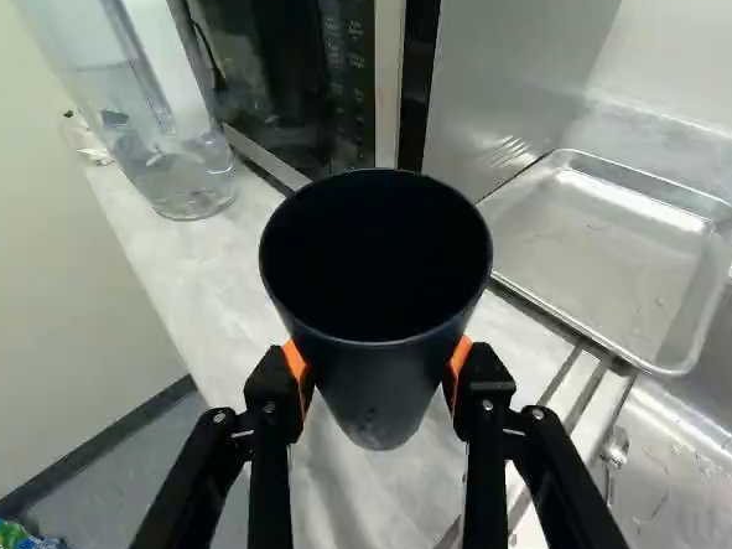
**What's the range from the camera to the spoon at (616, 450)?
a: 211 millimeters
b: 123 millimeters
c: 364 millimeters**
c: 364 millimeters

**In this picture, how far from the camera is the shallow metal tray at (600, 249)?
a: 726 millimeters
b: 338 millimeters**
b: 338 millimeters

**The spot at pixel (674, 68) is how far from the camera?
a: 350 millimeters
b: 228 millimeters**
a: 350 millimeters

